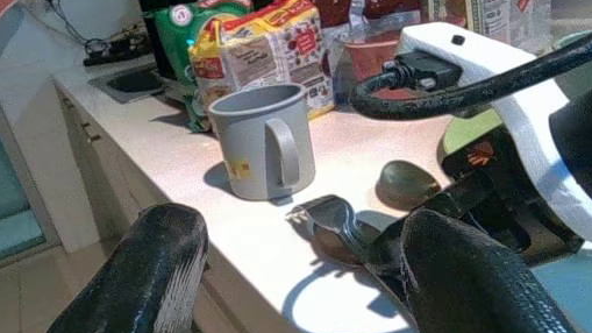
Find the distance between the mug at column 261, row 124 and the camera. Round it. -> 37 cm.
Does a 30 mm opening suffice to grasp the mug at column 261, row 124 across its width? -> No.
